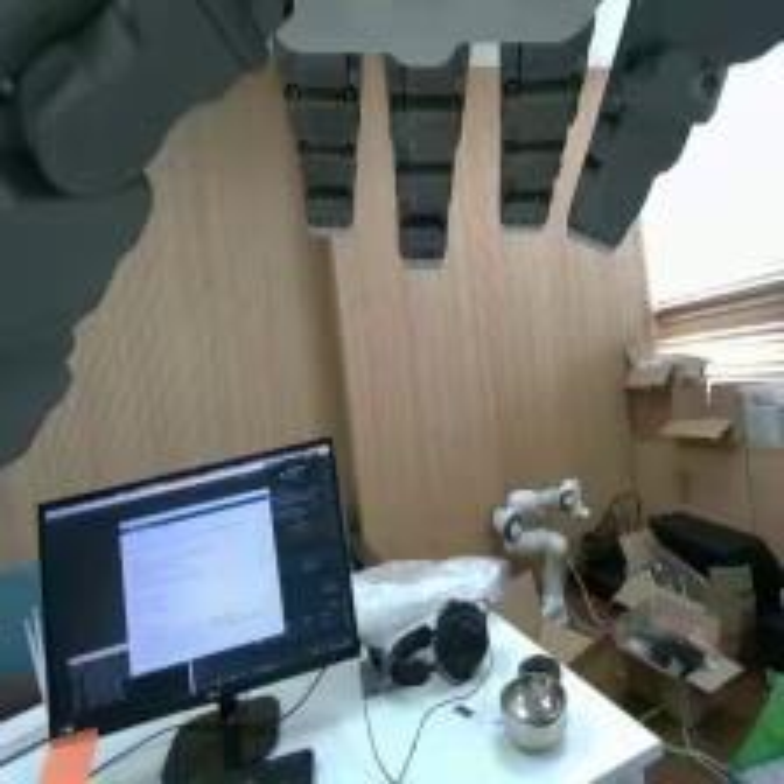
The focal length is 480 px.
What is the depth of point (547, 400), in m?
3.042
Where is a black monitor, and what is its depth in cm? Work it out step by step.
Position in the image: (169, 593)
Edges: (43, 628), (353, 595)
Size in the image = sqrt((353 - 43)^2 + (628 - 595)^2) = 312 px
Actual size ≈ 55.1 cm
Depth = focal length * actual size / size in the image = 480 * 55.1 / 312 = 84.8 cm
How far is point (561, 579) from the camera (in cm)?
268.8
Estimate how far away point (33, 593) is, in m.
2.009
